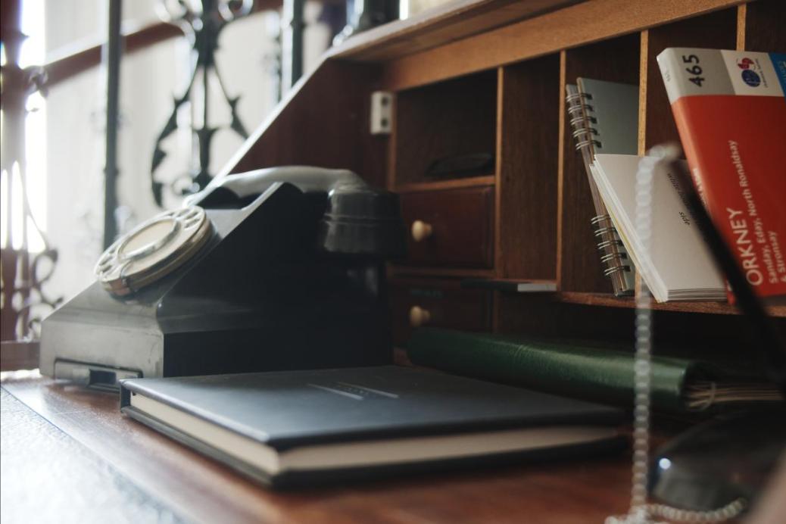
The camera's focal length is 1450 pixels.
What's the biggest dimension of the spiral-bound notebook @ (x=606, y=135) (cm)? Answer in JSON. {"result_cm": 18.8}
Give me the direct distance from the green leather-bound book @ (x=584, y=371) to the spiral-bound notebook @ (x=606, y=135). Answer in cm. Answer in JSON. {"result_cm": 28.8}
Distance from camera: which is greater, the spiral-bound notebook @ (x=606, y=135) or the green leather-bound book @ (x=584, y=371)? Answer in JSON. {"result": "spiral-bound notebook"}
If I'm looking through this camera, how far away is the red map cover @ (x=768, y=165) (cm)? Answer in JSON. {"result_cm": 105.4}
